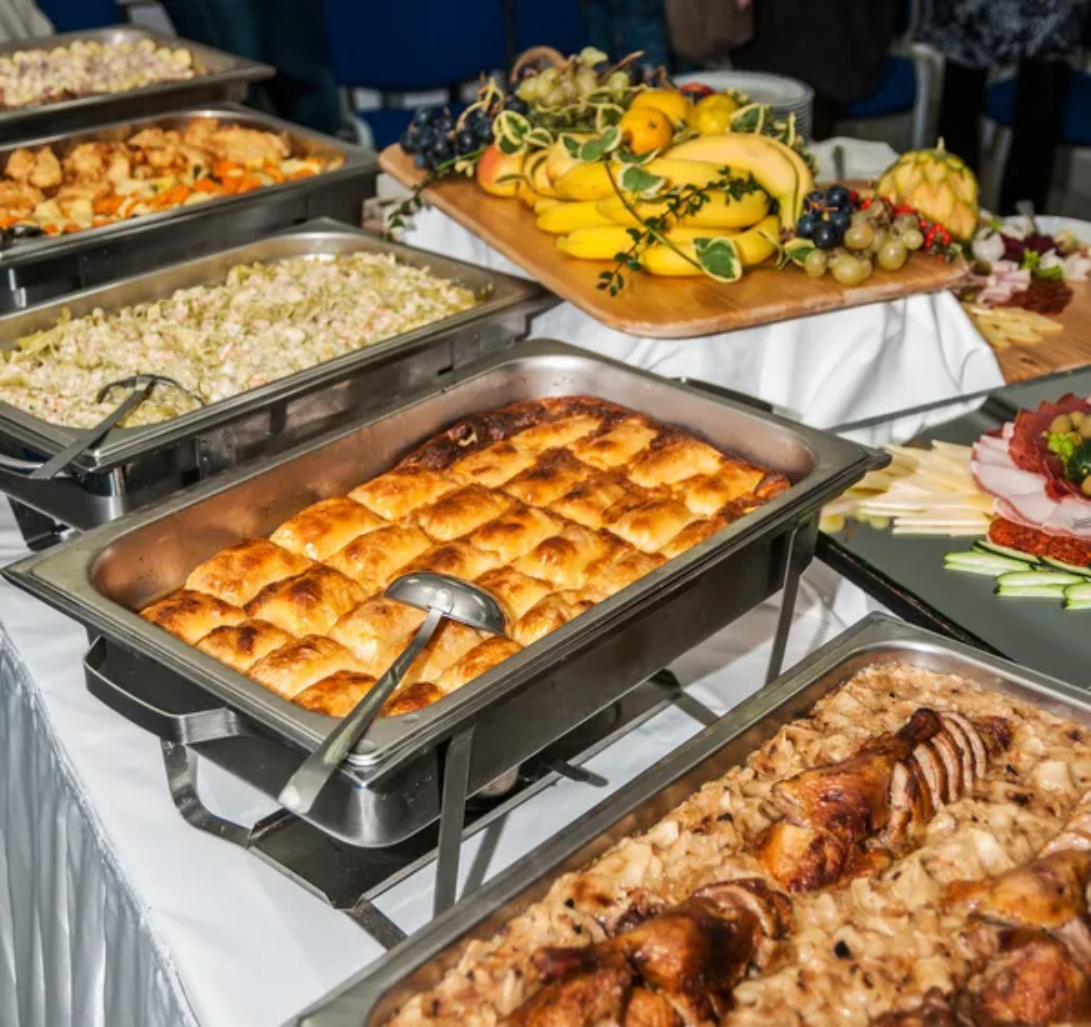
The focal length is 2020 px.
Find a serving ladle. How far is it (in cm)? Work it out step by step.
Location: (371, 704)
Opposite edges: (286, 806), (466, 582)
Apparent size = sqrt((466 - 286)**2 + (806 - 582)**2) = 287 px
True size ~ 21.3 cm
Depth = focal length * true size / apparent size = 2020 * 21.3 / 287 = 149.9 cm
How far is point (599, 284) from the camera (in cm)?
200.5
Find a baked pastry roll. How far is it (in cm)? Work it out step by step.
Location: (244, 571)
Opposite edges: (186, 586), (304, 557)
Apparent size = sqrt((304 - 186)**2 + (586 - 557)**2) = 122 px
True size ~ 9.7 cm
Depth = focal length * true size / apparent size = 2020 * 9.7 / 122 = 160.6 cm
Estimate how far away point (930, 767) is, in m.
1.401
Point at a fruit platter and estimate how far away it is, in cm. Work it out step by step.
Location: (675, 200)
Opposite edges: (386, 151), (964, 260)
Apparent size = sqrt((964 - 386)**2 + (260 - 151)**2) = 588 px
True size ~ 61.7 cm
Depth = focal length * true size / apparent size = 2020 * 61.7 / 588 = 212.0 cm
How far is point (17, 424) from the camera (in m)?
1.811
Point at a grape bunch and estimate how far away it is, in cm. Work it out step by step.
Location: (857, 235)
Opposite edges: (797, 231), (924, 239)
Apparent size = sqrt((924 - 797)**2 + (239 - 231)**2) = 127 px
True size ~ 12.9 cm
Depth = focal length * true size / apparent size = 2020 * 12.9 / 127 = 205.2 cm
